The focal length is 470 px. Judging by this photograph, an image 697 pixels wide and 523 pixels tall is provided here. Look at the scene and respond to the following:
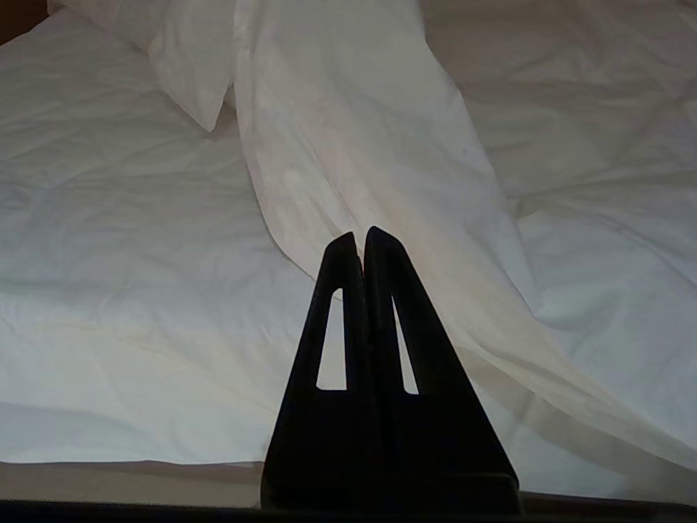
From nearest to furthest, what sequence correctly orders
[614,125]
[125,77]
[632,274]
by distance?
[632,274]
[614,125]
[125,77]

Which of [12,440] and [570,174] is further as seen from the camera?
[12,440]

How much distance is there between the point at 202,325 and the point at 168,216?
0.128m

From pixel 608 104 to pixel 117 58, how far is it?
73.7 centimetres

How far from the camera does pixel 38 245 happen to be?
17.82 inches

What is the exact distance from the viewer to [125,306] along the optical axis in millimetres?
422

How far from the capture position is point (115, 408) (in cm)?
48.3

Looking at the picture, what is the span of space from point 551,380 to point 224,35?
1.610 feet

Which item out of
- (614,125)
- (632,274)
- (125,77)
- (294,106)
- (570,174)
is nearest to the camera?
(632,274)

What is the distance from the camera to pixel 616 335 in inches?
11.58

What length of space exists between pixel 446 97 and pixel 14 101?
656 mm

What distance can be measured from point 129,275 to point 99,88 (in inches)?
16.38

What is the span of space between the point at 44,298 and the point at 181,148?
24.1cm

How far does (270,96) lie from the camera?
0.369m

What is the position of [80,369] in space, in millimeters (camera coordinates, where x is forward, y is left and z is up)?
(450, 266, -107)

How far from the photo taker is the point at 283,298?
1.386 ft

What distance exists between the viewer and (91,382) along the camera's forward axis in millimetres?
460

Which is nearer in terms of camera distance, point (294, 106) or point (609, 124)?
point (294, 106)

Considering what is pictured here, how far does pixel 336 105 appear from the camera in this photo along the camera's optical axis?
329 mm

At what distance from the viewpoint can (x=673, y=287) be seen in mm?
303

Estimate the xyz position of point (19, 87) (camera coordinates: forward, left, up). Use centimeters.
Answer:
(69.1, 50.5, 26.8)

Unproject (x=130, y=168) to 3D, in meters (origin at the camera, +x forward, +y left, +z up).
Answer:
(0.539, 0.256, 0.110)

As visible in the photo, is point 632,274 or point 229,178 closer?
point 632,274
